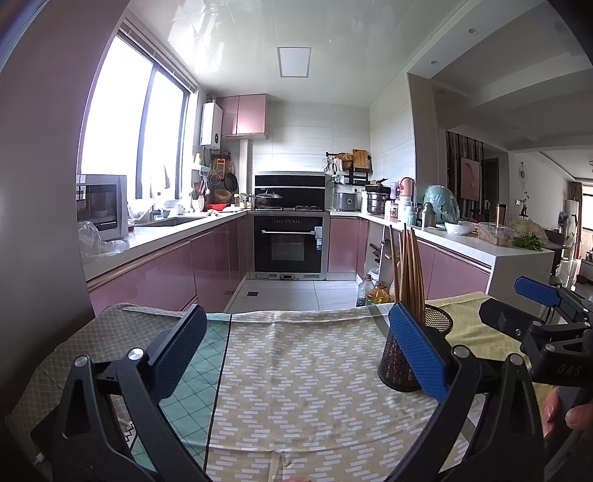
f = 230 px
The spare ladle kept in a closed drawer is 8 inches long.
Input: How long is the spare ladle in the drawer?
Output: 8 inches
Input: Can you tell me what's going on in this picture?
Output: Black gripper jaws with blue pads reach over a cloth-covered table holding a mesh container of chopsticks, with a pink-cabinet kitchen behind it.
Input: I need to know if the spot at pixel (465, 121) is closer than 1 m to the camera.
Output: no
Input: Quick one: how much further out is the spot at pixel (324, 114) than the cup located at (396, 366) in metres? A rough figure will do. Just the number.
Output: 2.5
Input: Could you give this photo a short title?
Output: Gripper in a Pink Kitchen
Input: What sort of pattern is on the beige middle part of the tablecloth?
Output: Small white slanted dashes
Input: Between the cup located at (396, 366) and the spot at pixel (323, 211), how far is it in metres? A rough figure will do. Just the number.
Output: 2.4
